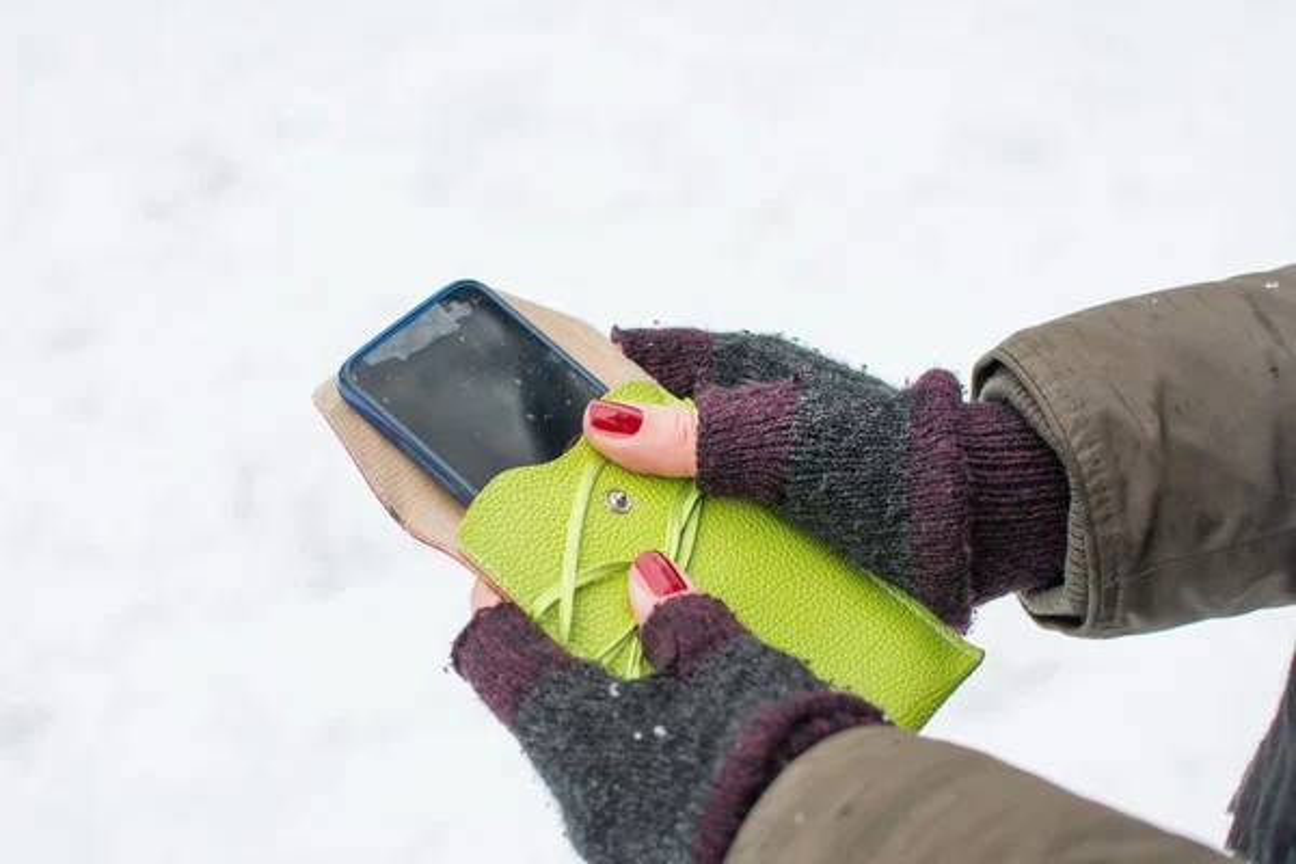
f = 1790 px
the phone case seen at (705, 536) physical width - 90 mm.
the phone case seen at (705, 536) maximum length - 230 mm.
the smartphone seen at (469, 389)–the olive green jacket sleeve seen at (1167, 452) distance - 228 mm.
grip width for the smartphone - 69 mm.
